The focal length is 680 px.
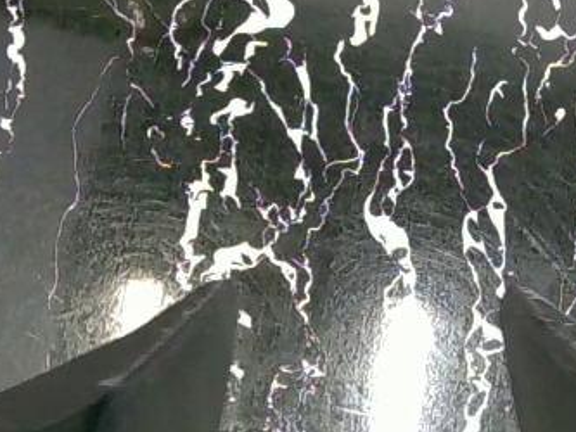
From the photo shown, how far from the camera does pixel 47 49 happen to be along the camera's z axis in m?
0.36

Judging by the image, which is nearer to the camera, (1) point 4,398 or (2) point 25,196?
(1) point 4,398

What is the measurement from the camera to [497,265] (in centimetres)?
35.6

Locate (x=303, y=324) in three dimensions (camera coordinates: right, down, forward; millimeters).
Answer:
(9, 56, 349)

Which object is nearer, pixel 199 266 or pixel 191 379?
pixel 191 379

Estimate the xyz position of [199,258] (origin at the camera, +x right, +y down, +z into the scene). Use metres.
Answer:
(-0.044, 0.022, 0.352)

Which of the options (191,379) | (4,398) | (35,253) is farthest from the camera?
(35,253)

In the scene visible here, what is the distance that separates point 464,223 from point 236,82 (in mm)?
143

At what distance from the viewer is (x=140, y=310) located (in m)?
0.35

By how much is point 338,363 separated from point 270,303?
0.05m

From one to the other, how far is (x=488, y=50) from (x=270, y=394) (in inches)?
8.72

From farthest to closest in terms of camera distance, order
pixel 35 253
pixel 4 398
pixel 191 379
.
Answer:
pixel 35 253
pixel 191 379
pixel 4 398

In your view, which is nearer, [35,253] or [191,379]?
[191,379]

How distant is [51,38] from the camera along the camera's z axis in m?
0.36

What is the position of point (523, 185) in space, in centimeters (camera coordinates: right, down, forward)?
(13.0, -1.7, 36.1)

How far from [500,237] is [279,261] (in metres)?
0.12

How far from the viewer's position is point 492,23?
37.1 centimetres

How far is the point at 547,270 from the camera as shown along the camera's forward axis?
0.36 metres

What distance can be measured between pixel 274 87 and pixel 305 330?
0.13 metres

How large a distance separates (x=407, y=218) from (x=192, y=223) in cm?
11.2

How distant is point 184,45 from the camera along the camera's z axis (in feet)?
1.19

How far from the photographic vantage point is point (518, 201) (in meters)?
0.36

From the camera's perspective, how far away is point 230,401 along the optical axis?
344 mm
